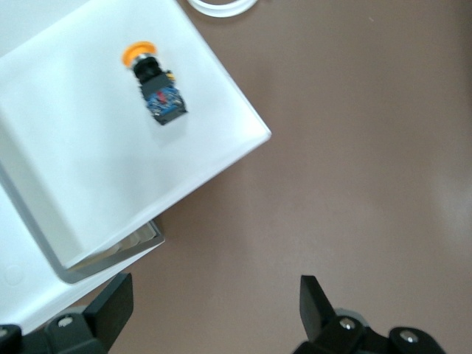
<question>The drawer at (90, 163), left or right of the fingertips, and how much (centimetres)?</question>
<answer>left 15.0 cm</answer>
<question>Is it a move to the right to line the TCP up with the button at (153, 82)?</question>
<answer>no</answer>
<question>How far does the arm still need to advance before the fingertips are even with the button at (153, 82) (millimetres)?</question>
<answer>143 mm</answer>
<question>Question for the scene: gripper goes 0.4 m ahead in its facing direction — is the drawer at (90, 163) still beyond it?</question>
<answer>no</answer>
